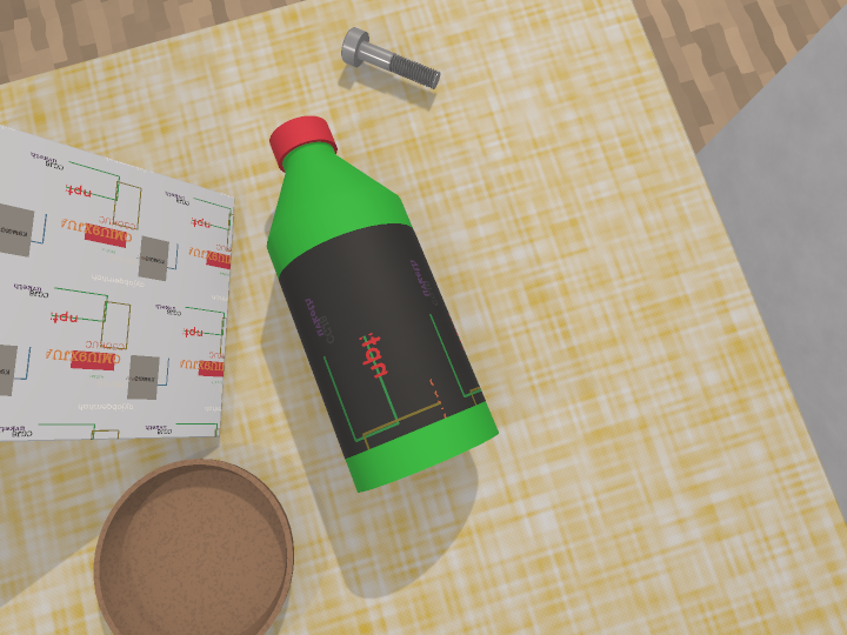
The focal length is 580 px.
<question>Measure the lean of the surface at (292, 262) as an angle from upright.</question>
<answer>about 49 degrees</answer>
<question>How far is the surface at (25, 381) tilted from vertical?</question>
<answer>about 41 degrees</answer>
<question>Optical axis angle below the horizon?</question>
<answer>about 80 degrees</answer>
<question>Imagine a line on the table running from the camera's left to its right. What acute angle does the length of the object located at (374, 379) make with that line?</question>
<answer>about 68 degrees</answer>
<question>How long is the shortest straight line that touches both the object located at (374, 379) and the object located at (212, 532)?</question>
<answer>about 40 mm</answer>
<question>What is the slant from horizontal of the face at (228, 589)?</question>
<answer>about 0 degrees</answer>
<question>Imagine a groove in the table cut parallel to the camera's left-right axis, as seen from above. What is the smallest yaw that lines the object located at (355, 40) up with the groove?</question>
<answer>about 25 degrees</answer>
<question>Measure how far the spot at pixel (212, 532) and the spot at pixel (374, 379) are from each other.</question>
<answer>about 126 mm</answer>
